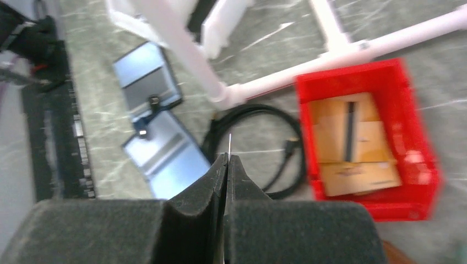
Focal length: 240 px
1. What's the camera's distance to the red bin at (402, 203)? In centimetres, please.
26.2cm
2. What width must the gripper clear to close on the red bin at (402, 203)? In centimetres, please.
12.0cm
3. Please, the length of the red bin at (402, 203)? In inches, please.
7.1in
